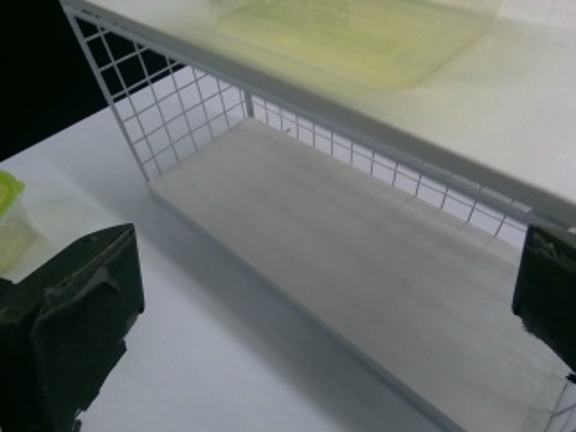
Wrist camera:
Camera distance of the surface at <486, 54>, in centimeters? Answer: 16.6 cm
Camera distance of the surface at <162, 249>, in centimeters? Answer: 37.2 cm
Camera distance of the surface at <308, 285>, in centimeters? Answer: 31.2 cm
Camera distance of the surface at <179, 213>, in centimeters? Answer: 38.4 cm
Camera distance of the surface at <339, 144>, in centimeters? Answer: 43.8 cm
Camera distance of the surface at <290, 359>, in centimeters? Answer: 28.9 cm
